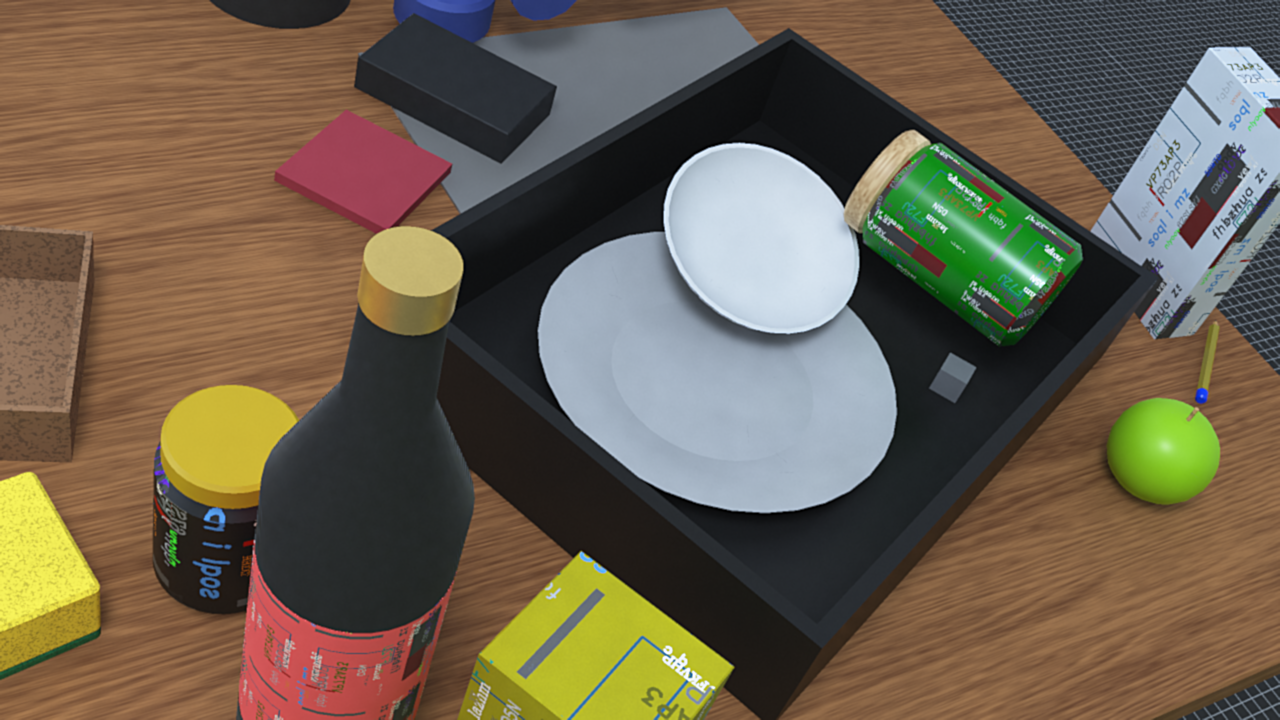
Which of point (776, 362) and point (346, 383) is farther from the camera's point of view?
point (776, 362)

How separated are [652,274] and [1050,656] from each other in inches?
12.61

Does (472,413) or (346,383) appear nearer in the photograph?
(346,383)

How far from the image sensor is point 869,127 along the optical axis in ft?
3.24

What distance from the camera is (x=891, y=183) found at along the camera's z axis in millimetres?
857

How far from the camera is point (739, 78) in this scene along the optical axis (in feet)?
3.16

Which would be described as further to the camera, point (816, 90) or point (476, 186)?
point (816, 90)

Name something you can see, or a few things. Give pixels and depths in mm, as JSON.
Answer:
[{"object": "box", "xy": [1201, 191], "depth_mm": 944}, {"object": "tile", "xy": [363, 172], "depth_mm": 893}]

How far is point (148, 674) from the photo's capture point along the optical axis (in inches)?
25.54

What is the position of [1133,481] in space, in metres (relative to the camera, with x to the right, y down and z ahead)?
(0.294, 0.072, 0.861)

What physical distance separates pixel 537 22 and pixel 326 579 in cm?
65.6

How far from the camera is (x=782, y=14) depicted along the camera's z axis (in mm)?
1158

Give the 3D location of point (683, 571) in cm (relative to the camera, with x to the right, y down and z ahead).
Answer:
(2.1, 10.2, 69.4)

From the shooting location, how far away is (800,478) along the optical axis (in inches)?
31.61

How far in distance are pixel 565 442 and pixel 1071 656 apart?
0.31 meters

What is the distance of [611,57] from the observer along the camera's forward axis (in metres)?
1.05

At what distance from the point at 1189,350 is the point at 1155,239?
8.2cm

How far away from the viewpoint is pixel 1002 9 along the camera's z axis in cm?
309.9
